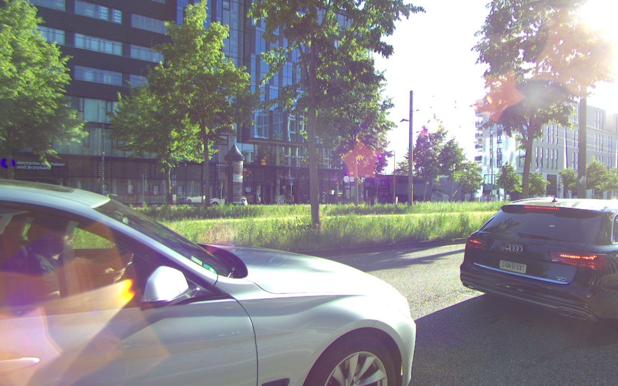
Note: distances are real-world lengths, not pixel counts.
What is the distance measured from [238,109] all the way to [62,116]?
536 inches

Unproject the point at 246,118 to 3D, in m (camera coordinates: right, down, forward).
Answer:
(-3.58, -4.11, 20.48)

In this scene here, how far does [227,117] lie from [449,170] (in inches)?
708

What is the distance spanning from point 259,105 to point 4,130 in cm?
2761

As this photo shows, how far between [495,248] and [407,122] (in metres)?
23.7

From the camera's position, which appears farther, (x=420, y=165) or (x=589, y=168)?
(x=589, y=168)

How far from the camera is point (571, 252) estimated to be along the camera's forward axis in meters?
3.72

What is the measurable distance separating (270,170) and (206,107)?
29.8m

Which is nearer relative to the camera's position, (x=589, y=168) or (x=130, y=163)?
(x=130, y=163)

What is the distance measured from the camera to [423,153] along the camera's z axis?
1683 inches

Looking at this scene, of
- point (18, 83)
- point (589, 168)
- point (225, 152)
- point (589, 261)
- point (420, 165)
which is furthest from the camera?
point (589, 168)

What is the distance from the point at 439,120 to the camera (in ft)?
144

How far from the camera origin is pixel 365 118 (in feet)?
76.3

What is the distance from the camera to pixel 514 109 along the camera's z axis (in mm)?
13022

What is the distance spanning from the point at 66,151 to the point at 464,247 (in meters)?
42.1

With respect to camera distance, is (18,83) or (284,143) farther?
(284,143)

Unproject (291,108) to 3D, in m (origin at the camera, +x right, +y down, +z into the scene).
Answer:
(-0.43, -2.00, 8.75)

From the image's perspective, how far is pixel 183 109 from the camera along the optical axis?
17.8m

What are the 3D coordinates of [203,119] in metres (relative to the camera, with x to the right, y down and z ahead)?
(-5.18, -3.49, 17.49)

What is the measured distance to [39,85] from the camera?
22992 millimetres

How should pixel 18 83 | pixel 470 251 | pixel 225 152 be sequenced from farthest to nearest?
1. pixel 225 152
2. pixel 18 83
3. pixel 470 251

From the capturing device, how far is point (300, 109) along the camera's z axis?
8.94 metres

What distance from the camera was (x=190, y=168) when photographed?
43.4m
